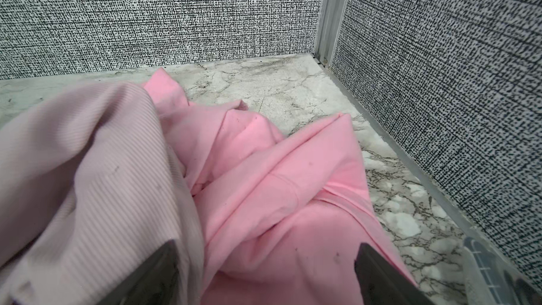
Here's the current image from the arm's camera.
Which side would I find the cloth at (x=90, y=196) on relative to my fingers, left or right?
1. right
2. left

2.

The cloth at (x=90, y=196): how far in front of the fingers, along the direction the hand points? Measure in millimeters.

9 mm

